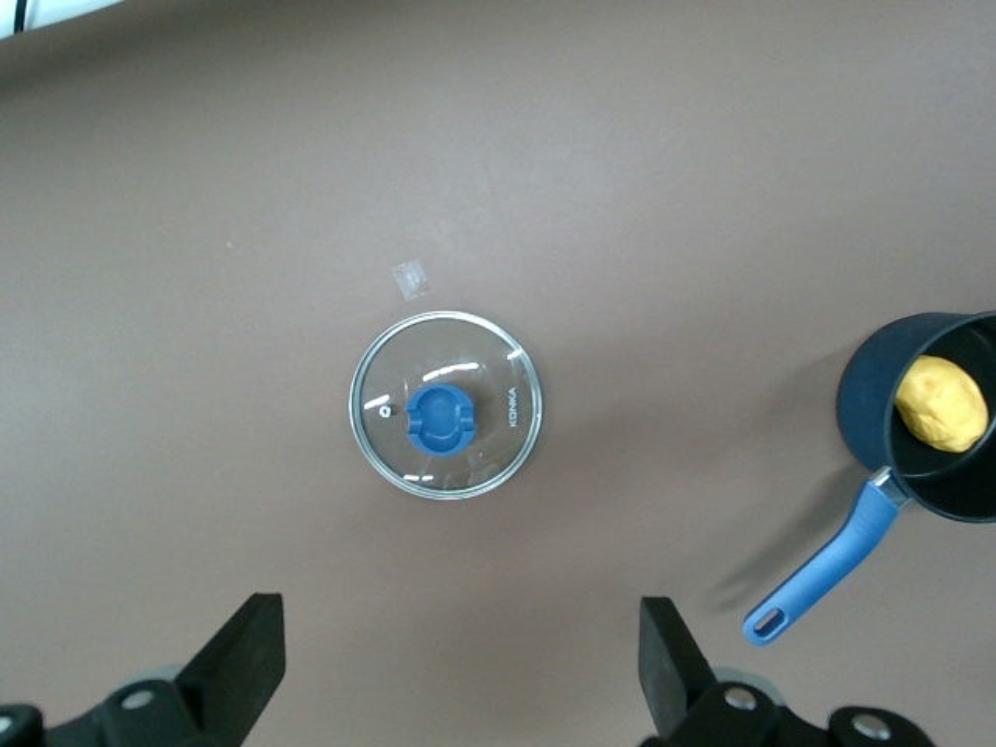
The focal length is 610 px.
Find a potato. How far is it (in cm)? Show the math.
Pixel: (943, 405)
Edges: (921, 439), (965, 373)
Apparent span = √((965 − 921)² + (439 − 373)²) = 79 px
Physical span ≈ 6.5 cm
Distance from the camera = focal length × physical span / apparent span = 610 × 6.5 / 79 = 50.2 cm
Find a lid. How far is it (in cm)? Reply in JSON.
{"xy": [447, 408], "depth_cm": 49.5}
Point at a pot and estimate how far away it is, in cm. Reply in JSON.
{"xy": [872, 414], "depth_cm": 48.7}
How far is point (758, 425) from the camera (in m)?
0.549
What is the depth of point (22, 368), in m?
0.540
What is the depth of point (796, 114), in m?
0.507
